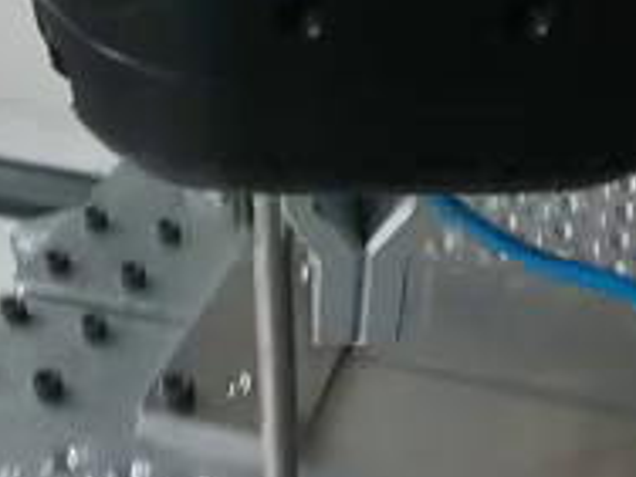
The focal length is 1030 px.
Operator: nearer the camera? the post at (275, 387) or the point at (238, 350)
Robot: The post at (275, 387)
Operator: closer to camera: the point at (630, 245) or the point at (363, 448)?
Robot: The point at (363, 448)
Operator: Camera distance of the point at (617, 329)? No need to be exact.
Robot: 340mm
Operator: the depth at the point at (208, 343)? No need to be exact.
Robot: 329mm
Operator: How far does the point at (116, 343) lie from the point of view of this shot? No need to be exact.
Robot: 337mm
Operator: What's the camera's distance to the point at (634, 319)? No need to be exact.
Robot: 345mm
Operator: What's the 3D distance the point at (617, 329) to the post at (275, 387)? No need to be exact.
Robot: 155mm
